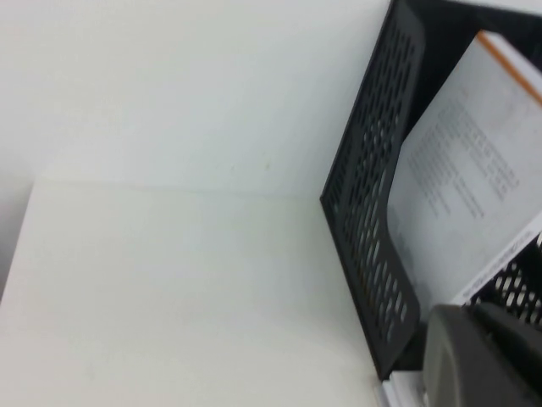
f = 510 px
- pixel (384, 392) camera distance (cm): 47.0
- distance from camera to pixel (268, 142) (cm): 59.8
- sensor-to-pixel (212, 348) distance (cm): 49.3
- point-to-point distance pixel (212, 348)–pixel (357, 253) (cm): 18.3
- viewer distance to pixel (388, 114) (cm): 49.3
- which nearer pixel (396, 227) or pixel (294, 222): pixel (396, 227)
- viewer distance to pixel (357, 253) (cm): 55.1
